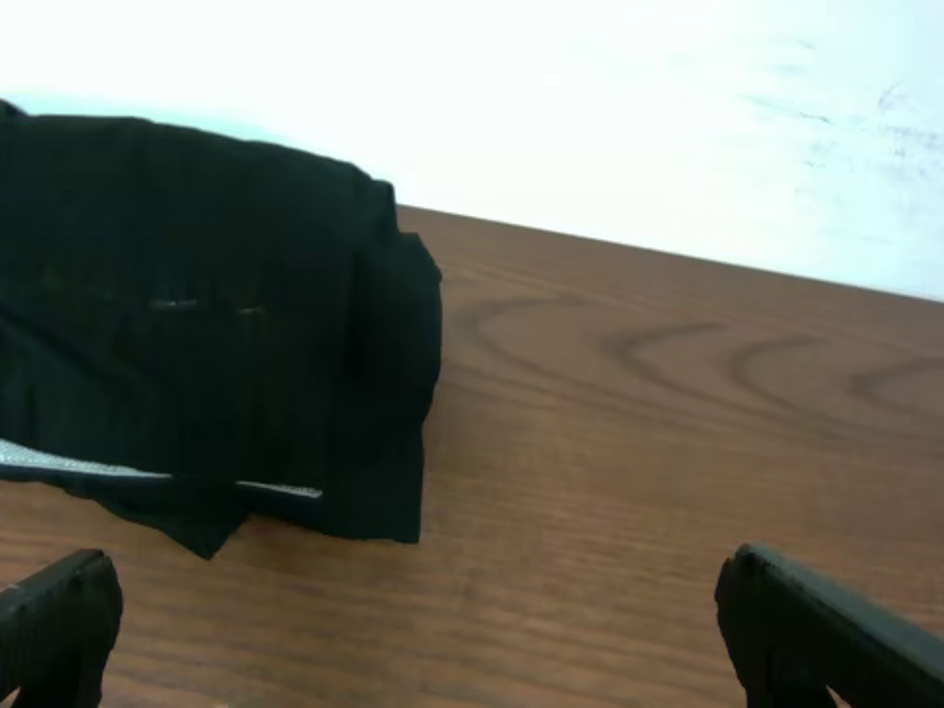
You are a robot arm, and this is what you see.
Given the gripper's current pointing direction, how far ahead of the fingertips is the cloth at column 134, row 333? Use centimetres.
24.6

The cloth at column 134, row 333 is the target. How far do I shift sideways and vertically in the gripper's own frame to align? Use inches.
left 6.2, then down 2.7

